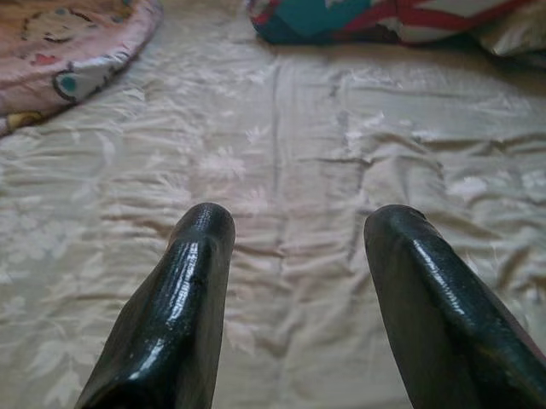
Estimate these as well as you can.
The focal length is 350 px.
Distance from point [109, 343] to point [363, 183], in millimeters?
About 527 mm.
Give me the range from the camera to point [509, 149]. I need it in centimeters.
About 64.3 cm.
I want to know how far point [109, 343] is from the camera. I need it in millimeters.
About 62 mm.
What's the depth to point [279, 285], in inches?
About 16.3 in.
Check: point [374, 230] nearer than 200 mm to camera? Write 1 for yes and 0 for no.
1
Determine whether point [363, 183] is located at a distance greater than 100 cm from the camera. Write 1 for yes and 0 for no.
0
